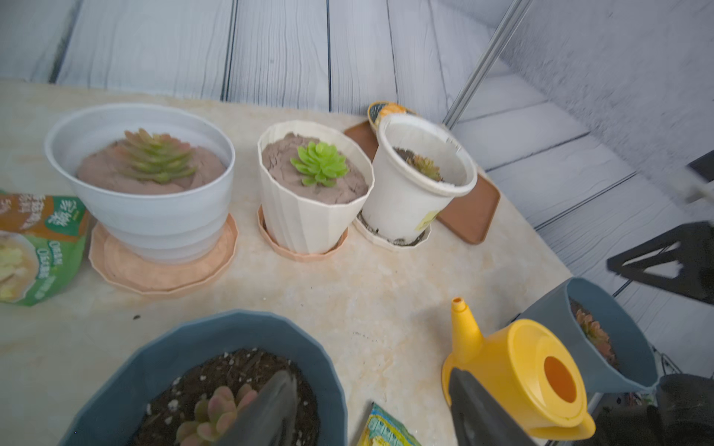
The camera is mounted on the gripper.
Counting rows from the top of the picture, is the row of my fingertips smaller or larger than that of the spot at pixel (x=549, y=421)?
smaller
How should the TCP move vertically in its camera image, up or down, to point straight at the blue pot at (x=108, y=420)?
down
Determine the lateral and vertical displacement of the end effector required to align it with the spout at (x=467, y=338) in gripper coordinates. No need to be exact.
right by 4 inches, down by 5 inches
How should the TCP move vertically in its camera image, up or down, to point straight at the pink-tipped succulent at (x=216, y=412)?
down
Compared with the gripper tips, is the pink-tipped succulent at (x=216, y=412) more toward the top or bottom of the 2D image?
bottom
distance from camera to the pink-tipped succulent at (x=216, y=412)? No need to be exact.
7 inches
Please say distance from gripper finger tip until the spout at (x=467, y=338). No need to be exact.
9 inches
